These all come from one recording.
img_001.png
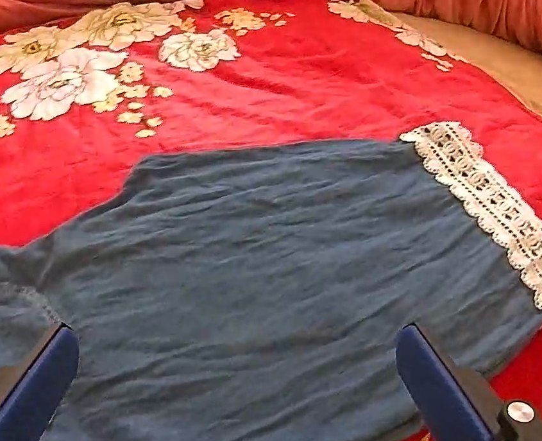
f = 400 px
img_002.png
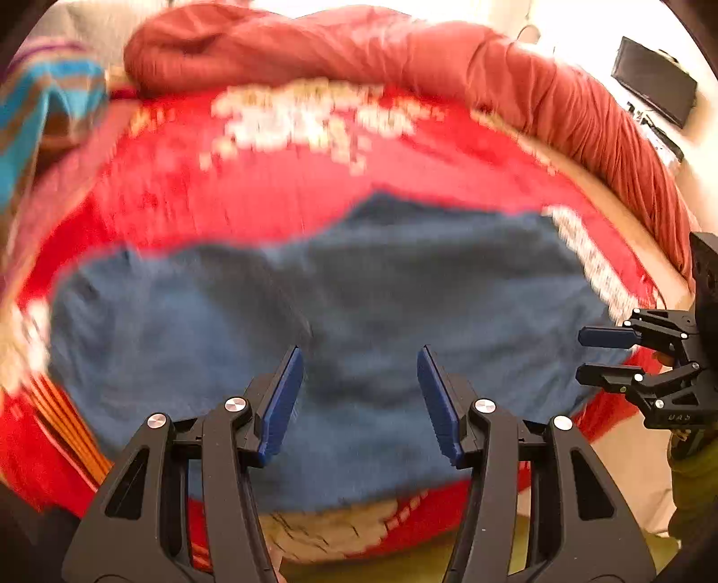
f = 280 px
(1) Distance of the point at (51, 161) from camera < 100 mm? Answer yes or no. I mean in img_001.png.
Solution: no
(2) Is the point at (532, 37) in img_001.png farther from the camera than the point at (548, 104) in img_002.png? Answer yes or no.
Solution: yes
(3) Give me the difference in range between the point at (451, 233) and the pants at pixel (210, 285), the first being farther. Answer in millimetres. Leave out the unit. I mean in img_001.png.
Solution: 45
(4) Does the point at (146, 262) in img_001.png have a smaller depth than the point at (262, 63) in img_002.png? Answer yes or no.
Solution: yes
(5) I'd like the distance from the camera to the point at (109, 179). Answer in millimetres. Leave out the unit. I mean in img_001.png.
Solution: 297
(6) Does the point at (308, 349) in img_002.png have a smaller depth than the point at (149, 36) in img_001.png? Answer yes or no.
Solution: yes
